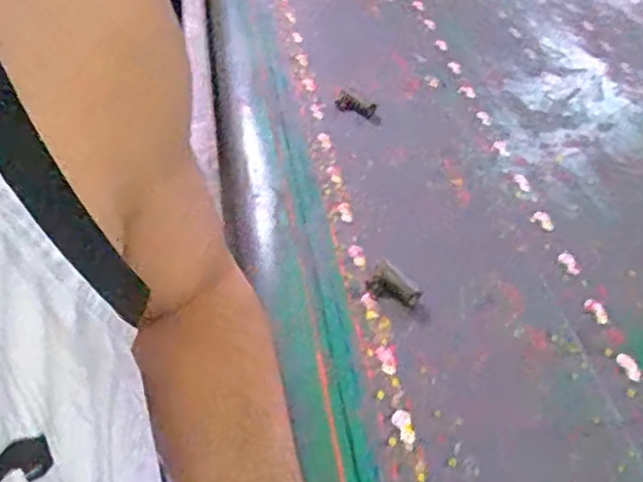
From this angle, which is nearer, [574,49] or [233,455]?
[233,455]

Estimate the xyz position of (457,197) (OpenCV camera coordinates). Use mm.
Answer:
(177, -56, 873)

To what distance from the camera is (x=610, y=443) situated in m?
0.63

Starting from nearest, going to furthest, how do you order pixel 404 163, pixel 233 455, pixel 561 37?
pixel 233 455 < pixel 404 163 < pixel 561 37

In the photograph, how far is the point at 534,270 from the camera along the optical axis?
30.82 inches

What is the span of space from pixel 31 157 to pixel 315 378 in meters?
0.49

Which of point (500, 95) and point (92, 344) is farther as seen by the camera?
point (500, 95)

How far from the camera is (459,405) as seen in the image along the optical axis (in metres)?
0.65

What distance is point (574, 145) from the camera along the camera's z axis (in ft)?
3.21

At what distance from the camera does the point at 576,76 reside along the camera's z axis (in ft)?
3.68

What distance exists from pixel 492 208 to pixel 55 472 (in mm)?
716

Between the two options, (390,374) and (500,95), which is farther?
(500,95)

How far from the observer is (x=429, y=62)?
3.672 feet

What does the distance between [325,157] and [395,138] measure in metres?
0.11

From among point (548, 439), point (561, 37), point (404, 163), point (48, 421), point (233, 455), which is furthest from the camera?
point (561, 37)

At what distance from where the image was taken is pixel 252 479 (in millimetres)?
382

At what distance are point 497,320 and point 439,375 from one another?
4.23 inches

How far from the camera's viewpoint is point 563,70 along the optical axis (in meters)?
1.12

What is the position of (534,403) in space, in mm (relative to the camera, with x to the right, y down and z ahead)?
(210, 160, 660)

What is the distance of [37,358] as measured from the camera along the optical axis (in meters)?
0.21

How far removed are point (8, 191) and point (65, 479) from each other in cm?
10.6

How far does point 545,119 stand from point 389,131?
0.824 feet

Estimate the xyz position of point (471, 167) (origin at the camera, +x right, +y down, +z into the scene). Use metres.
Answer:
(0.204, -0.100, 0.909)
